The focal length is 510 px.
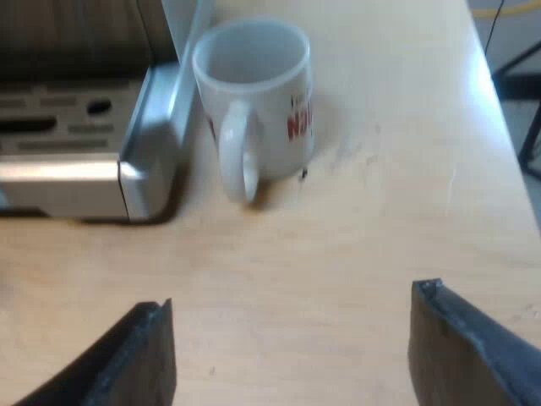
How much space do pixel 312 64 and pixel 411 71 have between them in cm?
9.2

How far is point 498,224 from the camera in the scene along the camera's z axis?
36.2 centimetres

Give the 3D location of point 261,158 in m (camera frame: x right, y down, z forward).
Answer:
(-0.012, -0.040, 0.381)

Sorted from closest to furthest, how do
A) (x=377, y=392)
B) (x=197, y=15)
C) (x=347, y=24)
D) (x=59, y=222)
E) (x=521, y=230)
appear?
(x=377, y=392), (x=521, y=230), (x=59, y=222), (x=197, y=15), (x=347, y=24)

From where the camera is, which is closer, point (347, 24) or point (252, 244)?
point (252, 244)

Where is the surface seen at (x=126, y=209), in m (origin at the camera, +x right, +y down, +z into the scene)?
(-0.107, -0.002, 0.366)

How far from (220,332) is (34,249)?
0.160 meters

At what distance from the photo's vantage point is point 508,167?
394 millimetres

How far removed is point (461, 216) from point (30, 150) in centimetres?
30.8

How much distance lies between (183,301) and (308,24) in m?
0.327

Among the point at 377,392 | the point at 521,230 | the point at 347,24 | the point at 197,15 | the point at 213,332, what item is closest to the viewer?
the point at 377,392

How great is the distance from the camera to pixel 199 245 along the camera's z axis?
14.69 inches

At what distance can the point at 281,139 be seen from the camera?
0.372 m

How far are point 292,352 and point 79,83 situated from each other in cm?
26.7

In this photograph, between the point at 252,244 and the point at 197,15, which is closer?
the point at 252,244

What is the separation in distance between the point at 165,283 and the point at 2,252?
0.130m

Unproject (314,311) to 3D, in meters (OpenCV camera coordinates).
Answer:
(0.023, 0.064, 0.333)

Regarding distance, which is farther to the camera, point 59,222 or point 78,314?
point 59,222

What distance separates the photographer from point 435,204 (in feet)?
1.240

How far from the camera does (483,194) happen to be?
1.247ft

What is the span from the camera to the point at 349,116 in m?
0.444

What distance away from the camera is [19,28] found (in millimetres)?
408

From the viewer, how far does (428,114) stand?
1.433 ft
